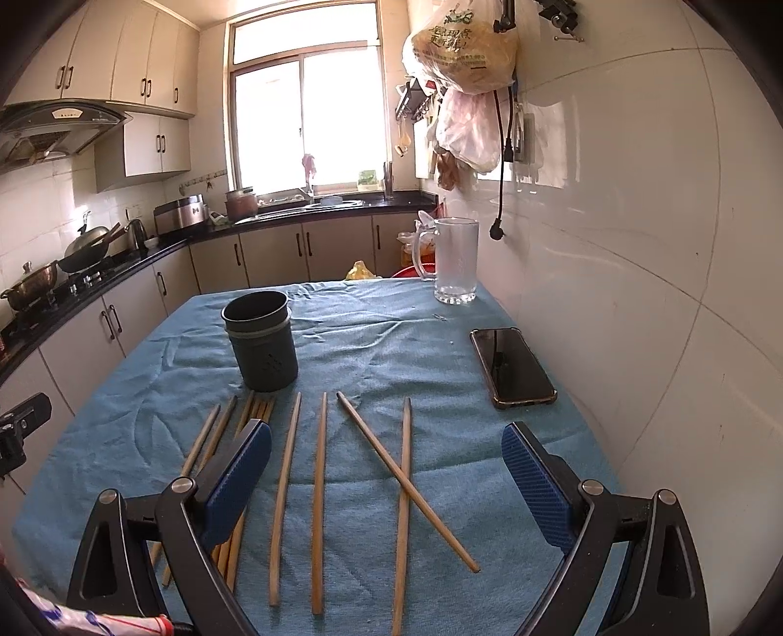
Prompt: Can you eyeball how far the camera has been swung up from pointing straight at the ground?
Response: 63°.

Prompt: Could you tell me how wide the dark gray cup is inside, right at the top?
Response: 0.07 m.

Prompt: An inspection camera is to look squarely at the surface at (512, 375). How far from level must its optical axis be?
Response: 86°.

